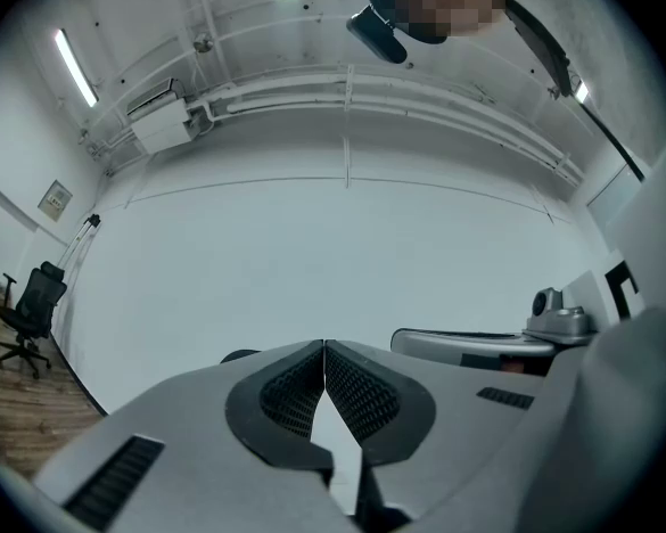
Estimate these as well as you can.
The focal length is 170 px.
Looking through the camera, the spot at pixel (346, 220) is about 110.7 cm away.
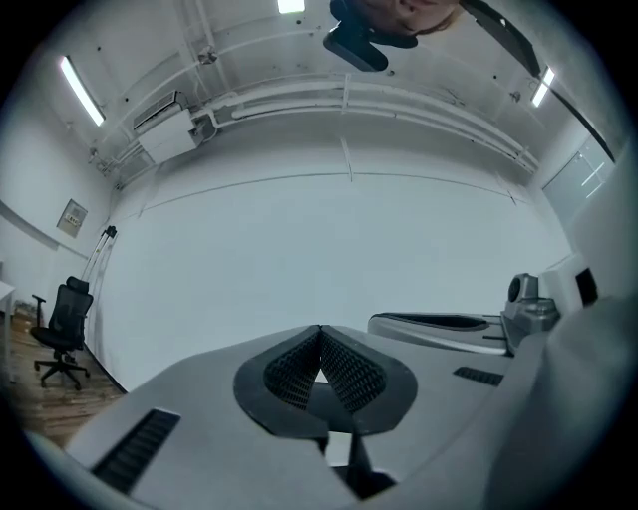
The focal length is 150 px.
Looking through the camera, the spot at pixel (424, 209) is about 108.0 cm away.
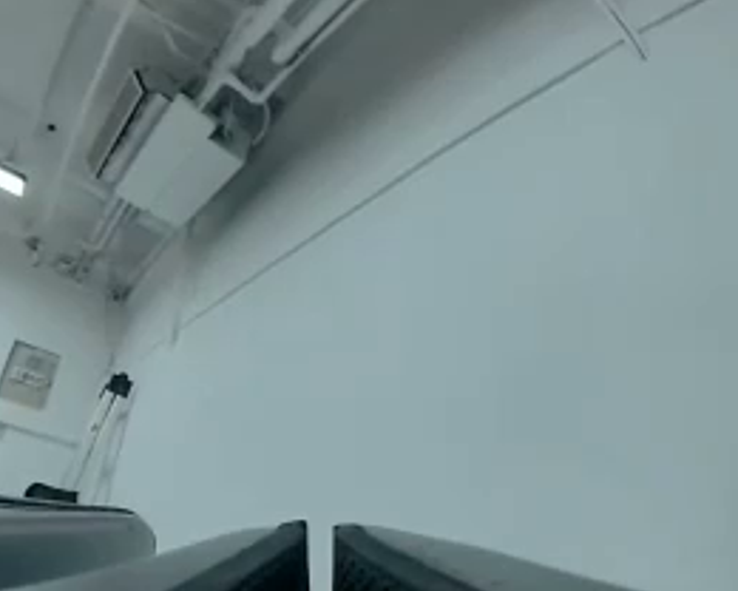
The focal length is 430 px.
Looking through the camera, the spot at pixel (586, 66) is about 104.1 cm away.
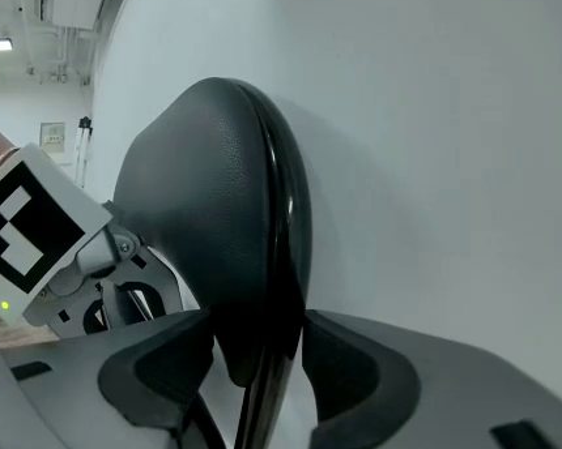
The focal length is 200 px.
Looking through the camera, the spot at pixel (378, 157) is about 13.4 cm away.
